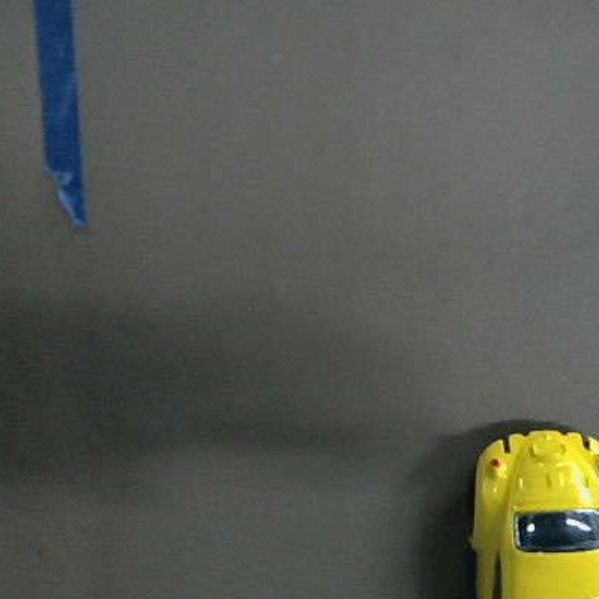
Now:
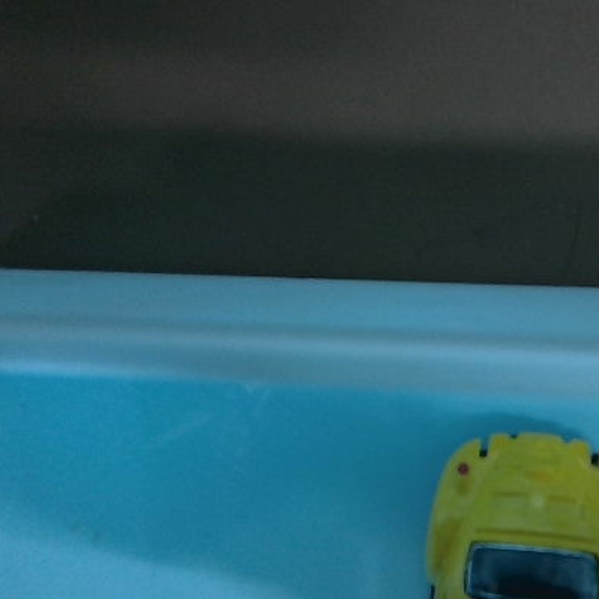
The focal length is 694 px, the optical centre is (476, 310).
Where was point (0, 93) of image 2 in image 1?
out of view
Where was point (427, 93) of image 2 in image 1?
out of view
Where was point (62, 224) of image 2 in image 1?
out of view
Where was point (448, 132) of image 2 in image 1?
out of view
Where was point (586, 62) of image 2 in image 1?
out of view
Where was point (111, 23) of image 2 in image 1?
out of view
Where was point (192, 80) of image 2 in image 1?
out of view
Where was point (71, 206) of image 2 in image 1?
out of view
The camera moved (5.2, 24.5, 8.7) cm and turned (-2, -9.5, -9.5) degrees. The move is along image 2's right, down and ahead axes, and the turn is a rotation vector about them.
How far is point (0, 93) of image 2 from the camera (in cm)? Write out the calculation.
In image 1: out of view, so can't triangulate
Estimated depth ≈ 16.9 cm
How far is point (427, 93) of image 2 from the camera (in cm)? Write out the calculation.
In image 1: out of view, so can't triangulate
Estimated depth ≈ 16.0 cm
